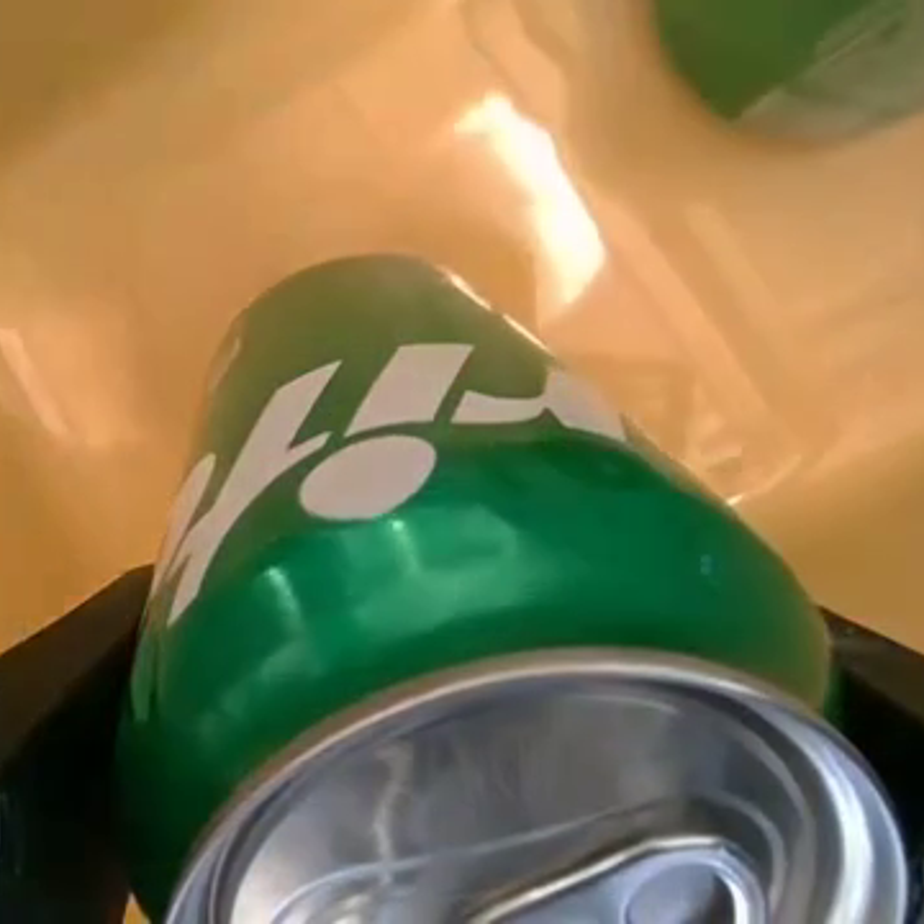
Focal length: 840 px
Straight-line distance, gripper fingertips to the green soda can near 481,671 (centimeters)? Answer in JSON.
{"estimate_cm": 4.3}
